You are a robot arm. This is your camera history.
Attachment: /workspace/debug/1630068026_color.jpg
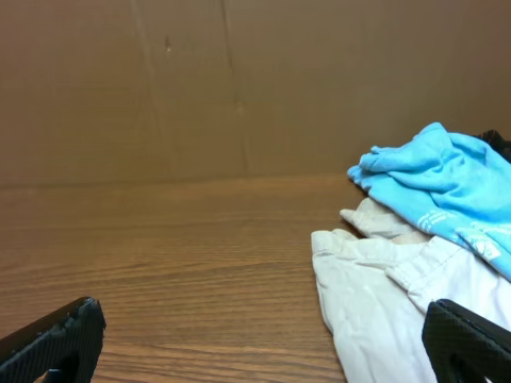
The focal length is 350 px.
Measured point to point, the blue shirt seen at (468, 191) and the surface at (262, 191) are twelve inches apart.
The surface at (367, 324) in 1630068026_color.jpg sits eleven inches from the camera.
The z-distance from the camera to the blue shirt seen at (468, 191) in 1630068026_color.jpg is fifteen inches.
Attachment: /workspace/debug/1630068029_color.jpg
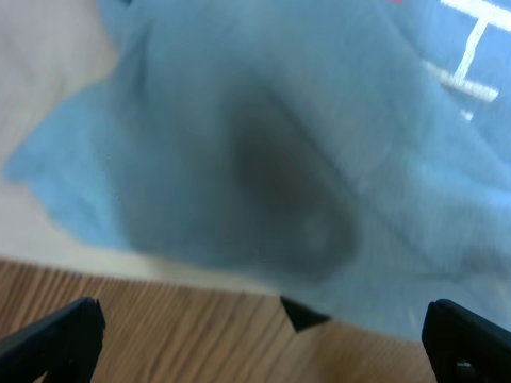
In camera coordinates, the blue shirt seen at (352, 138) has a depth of six inches.
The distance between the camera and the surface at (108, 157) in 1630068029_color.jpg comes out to seven inches.
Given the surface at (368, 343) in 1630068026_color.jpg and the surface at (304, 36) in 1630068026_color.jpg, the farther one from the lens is the surface at (304, 36) in 1630068026_color.jpg.
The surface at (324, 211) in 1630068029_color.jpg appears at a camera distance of seven inches.
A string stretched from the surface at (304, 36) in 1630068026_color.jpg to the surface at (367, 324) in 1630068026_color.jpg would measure seventeen inches.
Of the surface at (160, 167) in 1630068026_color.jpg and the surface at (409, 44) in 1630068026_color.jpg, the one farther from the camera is the surface at (160, 167) in 1630068026_color.jpg.
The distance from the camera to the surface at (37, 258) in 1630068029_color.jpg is seven inches.
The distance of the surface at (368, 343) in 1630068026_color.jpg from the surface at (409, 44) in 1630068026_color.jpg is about seventeen inches.
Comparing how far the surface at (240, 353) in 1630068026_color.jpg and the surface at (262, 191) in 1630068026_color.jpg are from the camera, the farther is the surface at (262, 191) in 1630068026_color.jpg.
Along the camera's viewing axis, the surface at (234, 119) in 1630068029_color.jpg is six inches out.
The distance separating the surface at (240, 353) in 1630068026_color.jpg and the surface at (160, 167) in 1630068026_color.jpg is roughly seventeen inches.
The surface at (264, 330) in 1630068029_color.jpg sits eight inches from the camera.
